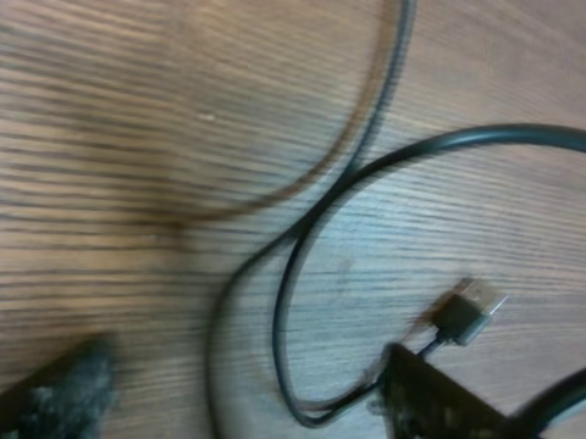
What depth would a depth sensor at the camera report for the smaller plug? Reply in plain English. The distance between the lens and the smaller plug is 15.7cm.
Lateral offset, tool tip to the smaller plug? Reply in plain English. Laterally, the smaller plug lies away from the gripper tips by 8.7cm right.
